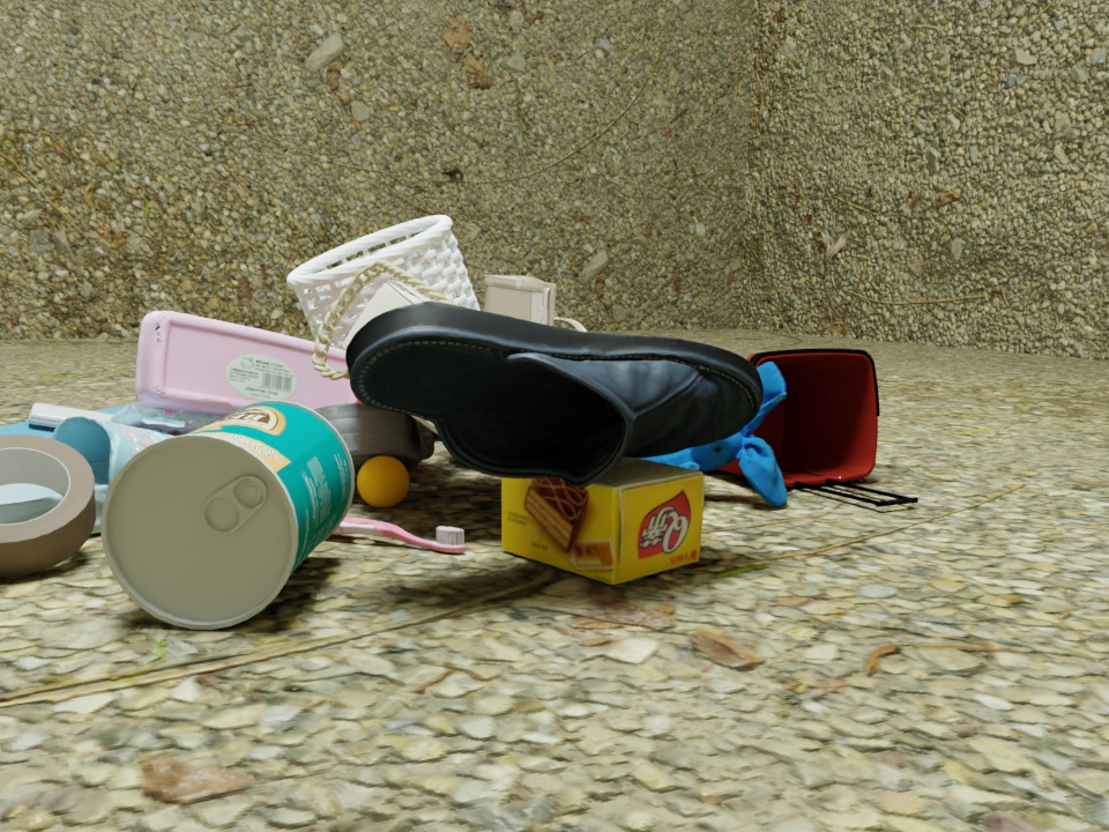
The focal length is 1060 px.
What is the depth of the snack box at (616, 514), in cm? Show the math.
Edges: (501, 521), (703, 521)
Actual size ≈ 12.9 cm
Size in pixels = 703 - 501 = 202 px
Depth = focal length * actual size / size in pixels = 1060 * 12.9 / 202 = 67.7 cm
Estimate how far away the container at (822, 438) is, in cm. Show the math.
Edges: (750, 356), (915, 501)
Actual size ≈ 19.0 cm
Size in pixels = sqrt((915 - 750)^2 + (501 - 356)^2) = 220 px
Depth = focal length * actual size / size in pixels = 1060 * 19.0 / 220 = 91.5 cm
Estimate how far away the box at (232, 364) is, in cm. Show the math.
Edges: (135, 359), (353, 394)
Actual size ≈ 18.4 cm
Size in pixels = sqrt((353 - 135)^2 + (394 - 359)^2) = 221 px
Depth = focal length * actual size / size in pixels = 1060 * 18.4 / 221 = 88.3 cm
